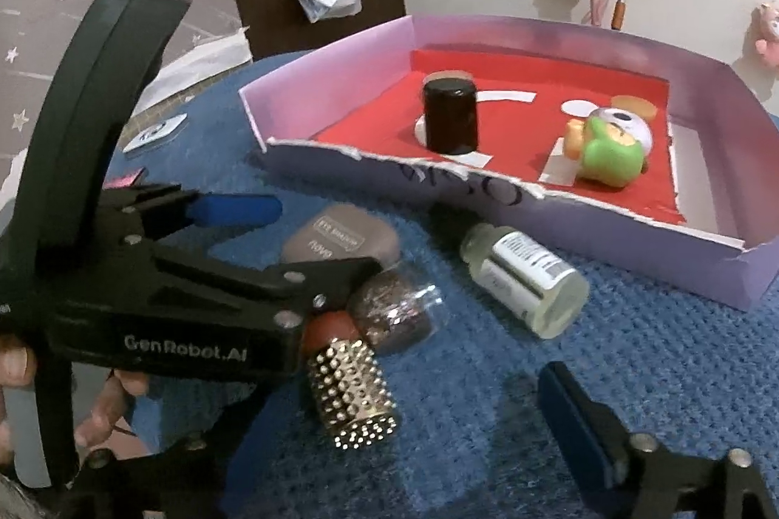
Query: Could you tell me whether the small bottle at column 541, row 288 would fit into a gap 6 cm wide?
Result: yes
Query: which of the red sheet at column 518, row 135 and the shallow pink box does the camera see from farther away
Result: the red sheet
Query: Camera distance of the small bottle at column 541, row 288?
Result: 12.5 cm
